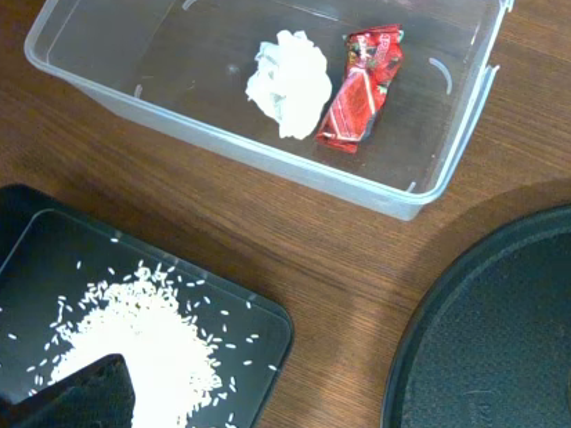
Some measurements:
[request] With a barrier placed midway between the red wrapper at <375, 55> and the tissue at <289, 83>, which side of it in the image, right or left, would the arm reach to grab the tissue at <289, 83>?
[reply] left
[request] To separate the tissue at <289, 83> from the red wrapper at <375, 55> by inserting the gripper between them, on which side of the red wrapper at <375, 55> does it enter in the image, right or left?
[reply] left
